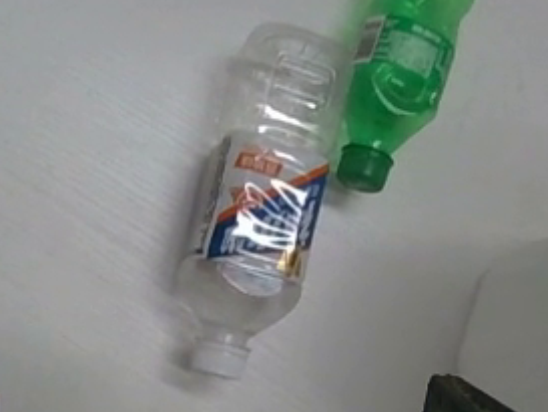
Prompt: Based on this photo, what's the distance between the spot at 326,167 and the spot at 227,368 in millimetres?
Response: Just about 122 millimetres.

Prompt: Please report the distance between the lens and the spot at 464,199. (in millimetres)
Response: Close to 534 millimetres.

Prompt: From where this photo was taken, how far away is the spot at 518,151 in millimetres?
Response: That's 554 millimetres.

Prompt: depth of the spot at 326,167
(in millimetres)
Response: It's roughly 441 millimetres from the lens.

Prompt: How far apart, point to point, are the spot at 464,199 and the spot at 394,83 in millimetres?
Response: About 108 millimetres.

